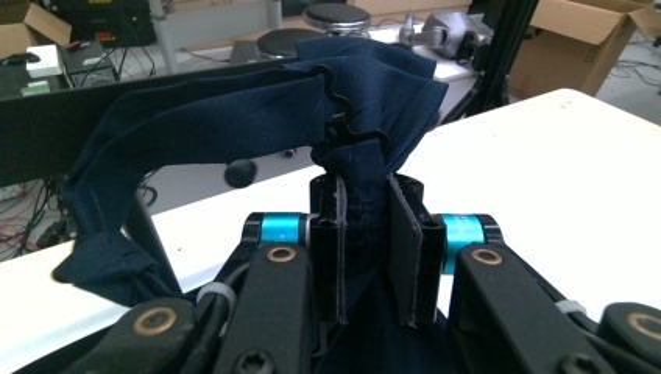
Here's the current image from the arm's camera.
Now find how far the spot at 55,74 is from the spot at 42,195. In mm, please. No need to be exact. approx. 439 mm
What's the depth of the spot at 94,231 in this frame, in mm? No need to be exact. approx. 88 mm
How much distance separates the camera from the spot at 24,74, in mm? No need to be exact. approx. 1091 mm
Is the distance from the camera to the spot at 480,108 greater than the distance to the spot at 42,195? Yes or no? yes
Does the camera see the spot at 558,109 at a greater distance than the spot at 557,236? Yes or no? yes
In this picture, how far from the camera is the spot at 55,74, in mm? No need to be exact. approx. 1119 mm
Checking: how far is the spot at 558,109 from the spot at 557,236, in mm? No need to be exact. approx. 304 mm
